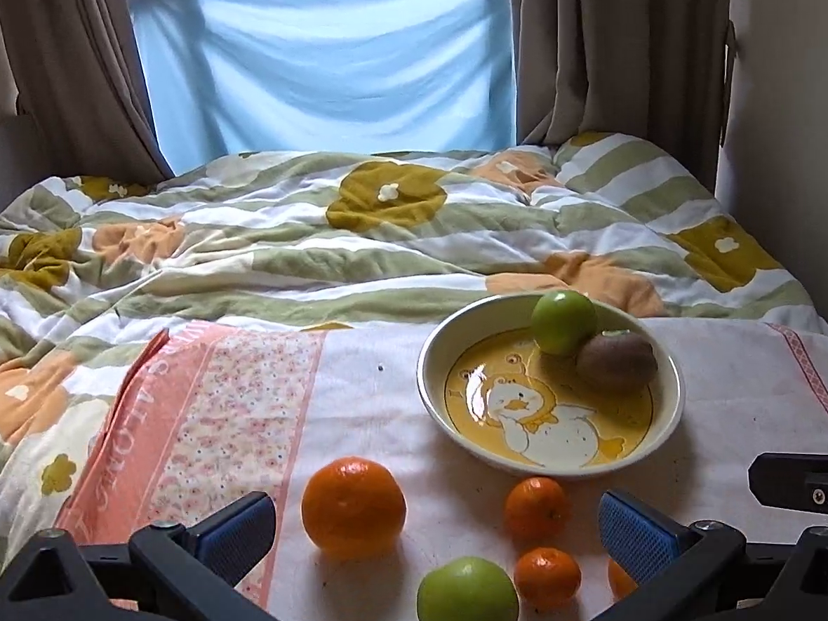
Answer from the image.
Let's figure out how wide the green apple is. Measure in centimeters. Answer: 5.6
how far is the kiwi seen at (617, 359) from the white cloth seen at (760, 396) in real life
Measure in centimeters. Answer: 15.1
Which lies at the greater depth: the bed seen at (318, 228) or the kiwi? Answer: bed
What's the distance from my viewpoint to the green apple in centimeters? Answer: 40.4
